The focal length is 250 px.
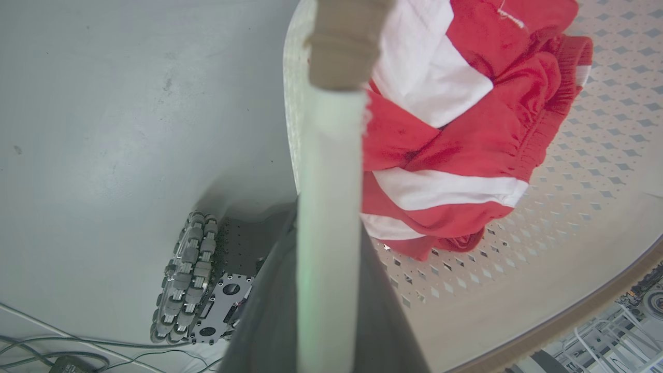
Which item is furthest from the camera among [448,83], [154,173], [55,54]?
[154,173]

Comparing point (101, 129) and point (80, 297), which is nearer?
point (101, 129)

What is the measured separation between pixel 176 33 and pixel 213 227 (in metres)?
0.310

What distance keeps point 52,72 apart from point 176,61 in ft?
0.516

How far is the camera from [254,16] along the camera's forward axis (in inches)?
14.22

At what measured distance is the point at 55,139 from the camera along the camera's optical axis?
0.348 metres

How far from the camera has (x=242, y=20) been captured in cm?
35.9

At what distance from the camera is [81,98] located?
1.105 feet

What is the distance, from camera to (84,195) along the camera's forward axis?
1.295 ft

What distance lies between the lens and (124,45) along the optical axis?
32.8 centimetres

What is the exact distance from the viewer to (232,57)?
380 mm

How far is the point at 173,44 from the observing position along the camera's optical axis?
1.136 feet

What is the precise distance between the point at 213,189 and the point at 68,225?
0.243 metres

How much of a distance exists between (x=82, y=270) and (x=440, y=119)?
645 mm

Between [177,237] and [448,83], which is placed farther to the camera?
[177,237]

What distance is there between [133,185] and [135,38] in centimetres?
22.9

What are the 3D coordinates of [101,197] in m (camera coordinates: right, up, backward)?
(-0.379, -0.034, -0.405)

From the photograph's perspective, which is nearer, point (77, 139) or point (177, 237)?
point (77, 139)

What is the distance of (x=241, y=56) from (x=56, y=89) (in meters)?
0.253

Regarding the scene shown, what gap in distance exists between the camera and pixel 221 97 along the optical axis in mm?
401

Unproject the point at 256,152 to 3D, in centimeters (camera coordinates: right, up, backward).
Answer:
(-13.6, 4.5, -46.1)

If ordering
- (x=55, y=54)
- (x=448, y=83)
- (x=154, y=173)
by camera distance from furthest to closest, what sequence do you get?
(x=154, y=173) > (x=55, y=54) > (x=448, y=83)

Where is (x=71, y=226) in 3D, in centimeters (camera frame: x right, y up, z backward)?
(-44.0, -8.3, -41.0)
